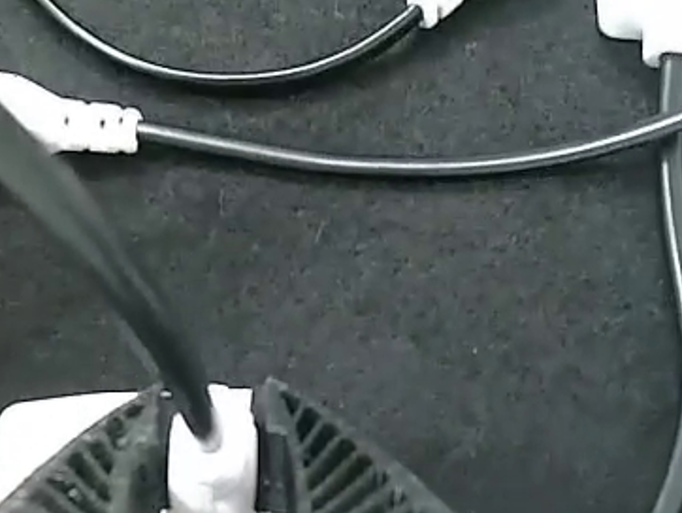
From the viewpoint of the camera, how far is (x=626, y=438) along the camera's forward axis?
6.28 inches

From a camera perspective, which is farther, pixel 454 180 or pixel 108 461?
pixel 454 180

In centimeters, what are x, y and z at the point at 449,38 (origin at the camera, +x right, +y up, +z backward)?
(2.3, 4.7, -19.0)

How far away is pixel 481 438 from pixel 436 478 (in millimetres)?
11

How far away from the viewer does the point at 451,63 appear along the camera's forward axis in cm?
18.8

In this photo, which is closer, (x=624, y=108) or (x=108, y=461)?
(x=108, y=461)

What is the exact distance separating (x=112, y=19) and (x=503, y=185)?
3.68 inches

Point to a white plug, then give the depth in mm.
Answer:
(210, 470), 115 mm

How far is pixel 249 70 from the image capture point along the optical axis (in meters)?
0.187

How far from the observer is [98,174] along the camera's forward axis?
0.582 feet

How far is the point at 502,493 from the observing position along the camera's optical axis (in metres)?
0.156

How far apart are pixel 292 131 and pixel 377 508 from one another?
0.099 meters

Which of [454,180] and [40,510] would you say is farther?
[454,180]

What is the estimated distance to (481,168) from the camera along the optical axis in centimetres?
17.4

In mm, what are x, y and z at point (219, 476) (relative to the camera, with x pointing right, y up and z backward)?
(-17, -30, -115)

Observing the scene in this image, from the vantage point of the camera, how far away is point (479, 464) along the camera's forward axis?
0.157m

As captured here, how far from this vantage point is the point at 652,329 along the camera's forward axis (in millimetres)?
167

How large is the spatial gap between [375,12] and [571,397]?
0.303ft

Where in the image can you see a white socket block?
(55, 434)
